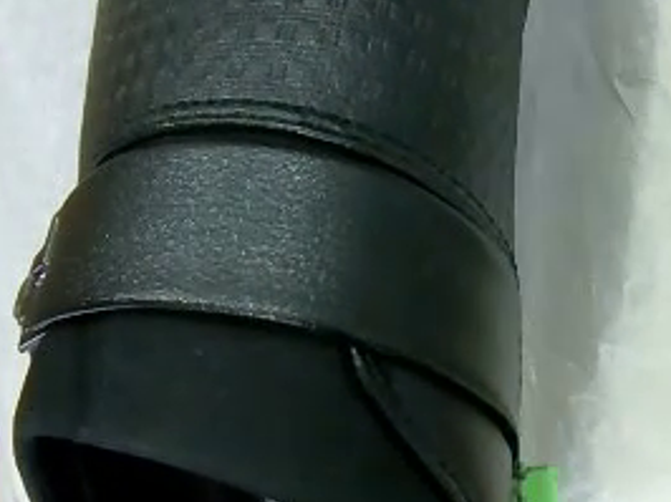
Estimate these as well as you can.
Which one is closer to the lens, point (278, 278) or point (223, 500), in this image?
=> point (278, 278)
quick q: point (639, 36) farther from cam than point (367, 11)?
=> Yep.
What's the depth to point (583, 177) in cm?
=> 17.9
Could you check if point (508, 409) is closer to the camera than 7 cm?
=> Nope.
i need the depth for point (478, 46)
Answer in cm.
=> 11.8
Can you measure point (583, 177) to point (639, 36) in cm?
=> 3.2
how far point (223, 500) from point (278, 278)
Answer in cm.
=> 4.6
